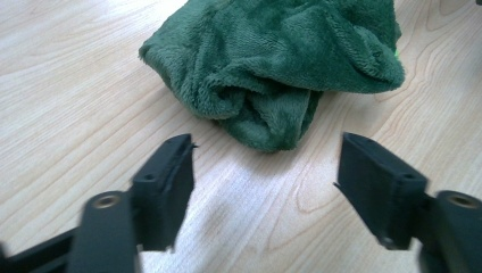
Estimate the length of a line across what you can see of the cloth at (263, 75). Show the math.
Real size ≈ 13.0 cm
Opposite edges: (160, 75), (402, 75)
Size in the image = 402 − 160 = 242 px
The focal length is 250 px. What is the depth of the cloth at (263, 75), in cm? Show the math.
Distance = focal length × real size ÷ size in the image = 250 × 13.0 ÷ 242 = 13.4 cm
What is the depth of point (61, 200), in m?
0.143
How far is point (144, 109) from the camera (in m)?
0.173
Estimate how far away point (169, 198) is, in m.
0.072
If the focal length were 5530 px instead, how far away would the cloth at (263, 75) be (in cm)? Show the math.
Distance = focal length × real size ÷ size in the image = 5530 × 13.0 ÷ 242 = 297.1 cm
